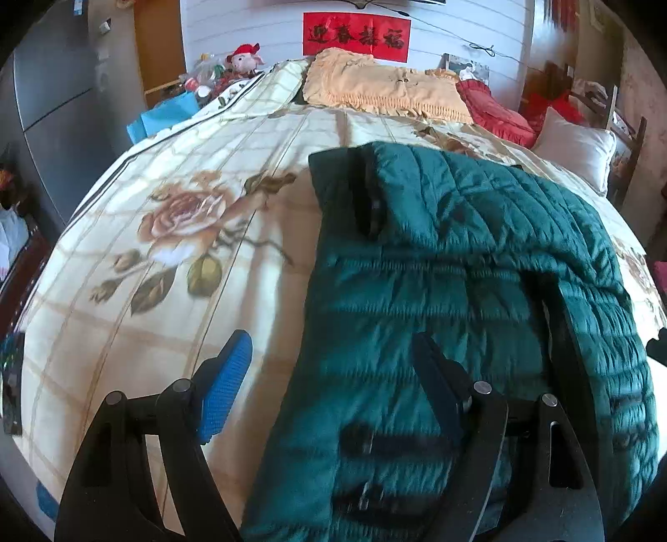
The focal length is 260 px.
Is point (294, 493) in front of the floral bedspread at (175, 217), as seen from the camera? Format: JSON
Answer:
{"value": true}
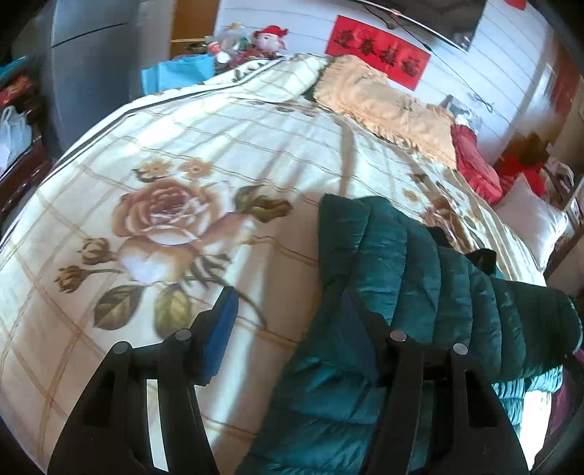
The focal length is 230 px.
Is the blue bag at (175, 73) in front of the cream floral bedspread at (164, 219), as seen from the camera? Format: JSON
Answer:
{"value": false}
